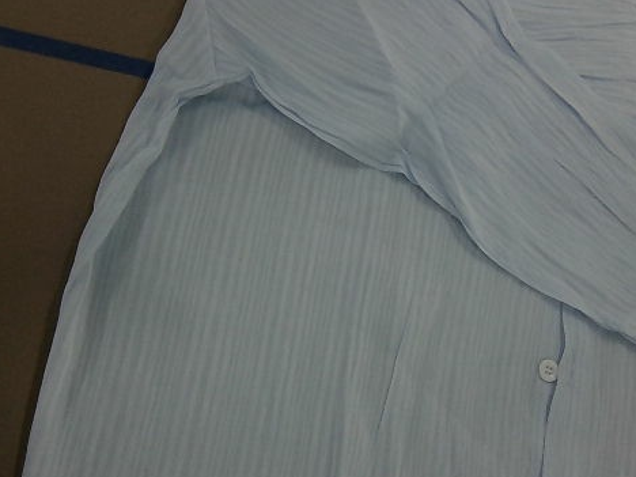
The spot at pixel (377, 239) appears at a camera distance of 34.0 cm.
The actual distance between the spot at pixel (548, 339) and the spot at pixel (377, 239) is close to 11.4 cm.
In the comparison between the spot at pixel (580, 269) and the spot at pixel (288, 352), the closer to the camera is the spot at pixel (288, 352).
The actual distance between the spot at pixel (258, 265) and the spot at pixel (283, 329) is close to 3.5 cm.
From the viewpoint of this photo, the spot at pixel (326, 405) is 31.2 cm away.
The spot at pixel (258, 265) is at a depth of 32.1 cm.
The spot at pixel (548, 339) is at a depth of 35.2 cm.
